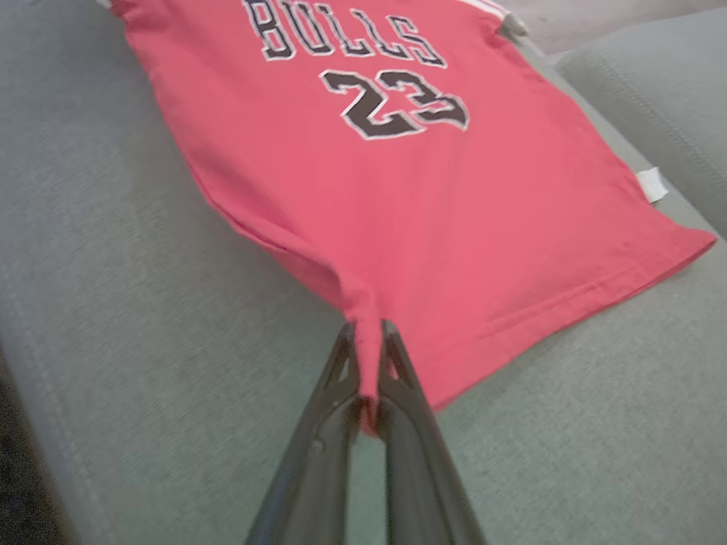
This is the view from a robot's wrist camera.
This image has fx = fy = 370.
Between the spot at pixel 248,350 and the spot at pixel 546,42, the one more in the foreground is the spot at pixel 248,350.
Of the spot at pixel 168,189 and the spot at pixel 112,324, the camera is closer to the spot at pixel 112,324.
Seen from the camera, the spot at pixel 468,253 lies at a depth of 8.4 inches.
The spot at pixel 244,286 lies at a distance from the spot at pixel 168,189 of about 3.0 inches.
